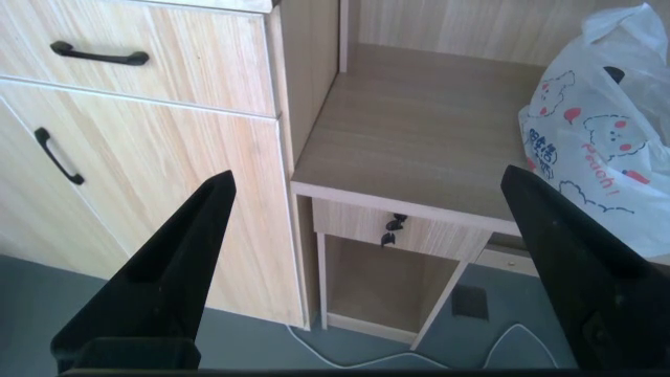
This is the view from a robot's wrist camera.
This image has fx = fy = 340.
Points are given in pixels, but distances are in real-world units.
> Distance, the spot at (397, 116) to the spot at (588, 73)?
Close to 27.9 cm.
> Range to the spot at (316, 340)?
Approximately 103.4 cm.
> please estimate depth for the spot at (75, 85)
Somewhere near 48.1 cm.
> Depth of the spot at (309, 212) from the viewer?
Around 64.0 cm.
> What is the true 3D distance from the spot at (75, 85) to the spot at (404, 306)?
Looks like 87.6 cm.
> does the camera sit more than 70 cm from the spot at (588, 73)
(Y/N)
N
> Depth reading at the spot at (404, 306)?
Somewhere near 96.9 cm.
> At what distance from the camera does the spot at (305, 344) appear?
Close to 103.0 cm.
